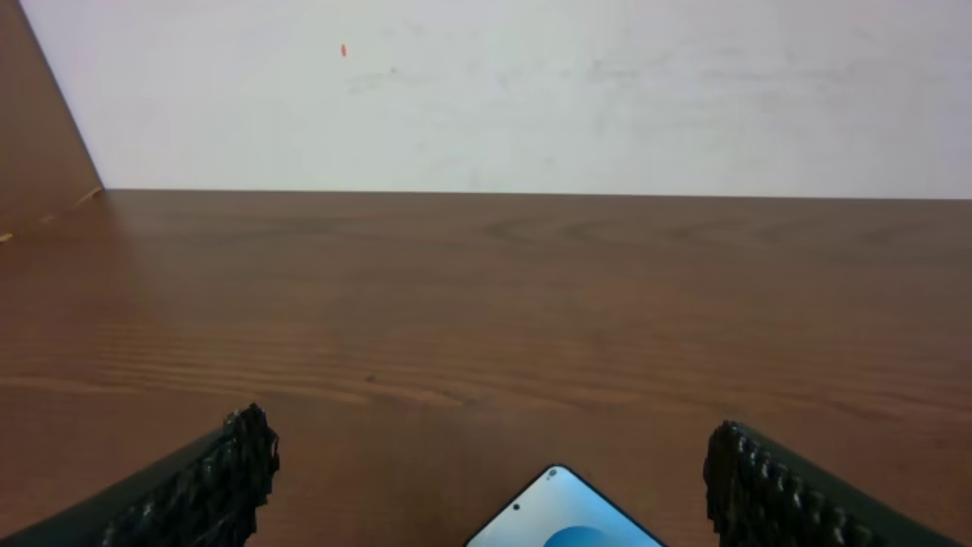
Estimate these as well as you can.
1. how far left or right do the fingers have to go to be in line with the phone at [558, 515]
Measured left/right from the fingertips, the phone at [558, 515] sits 3.5cm to the right.
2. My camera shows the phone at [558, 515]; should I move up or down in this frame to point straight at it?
Pointing the TCP at the phone at [558, 515] means moving it in the image down.
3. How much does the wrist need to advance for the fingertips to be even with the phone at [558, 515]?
Along the gripper's pointing direction, the phone at [558, 515] lies ahead of the fingertips by 9.7cm.
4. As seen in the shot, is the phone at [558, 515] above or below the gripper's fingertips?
In the shot, the phone at [558, 515] is below the gripper's fingertips.
